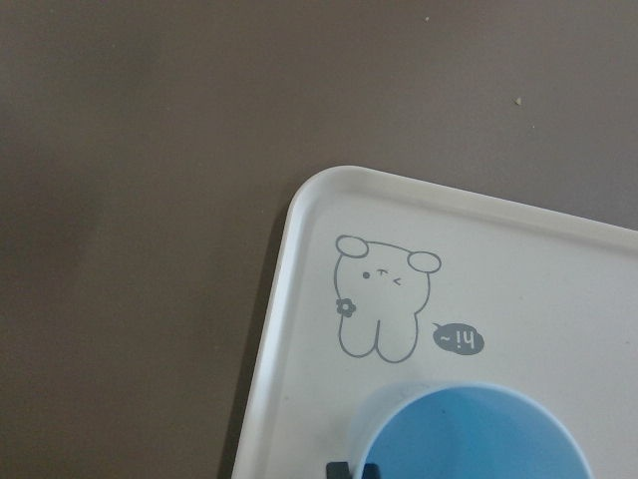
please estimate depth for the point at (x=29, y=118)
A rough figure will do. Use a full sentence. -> From the lens, the point at (x=29, y=118) is about 246 mm away.
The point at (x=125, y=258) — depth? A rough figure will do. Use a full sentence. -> From the viewpoint of this photo, the point at (x=125, y=258) is 235 mm away.
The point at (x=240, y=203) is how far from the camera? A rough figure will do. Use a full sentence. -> From the lens, the point at (x=240, y=203) is about 252 mm away.
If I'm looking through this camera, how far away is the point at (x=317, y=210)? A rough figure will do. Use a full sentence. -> In this image, the depth of the point at (x=317, y=210) is roughly 255 mm.
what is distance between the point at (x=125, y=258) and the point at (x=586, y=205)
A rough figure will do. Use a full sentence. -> As the crow flies, the point at (x=125, y=258) to the point at (x=586, y=205) is 270 mm.
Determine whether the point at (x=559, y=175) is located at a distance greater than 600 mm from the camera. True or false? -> False
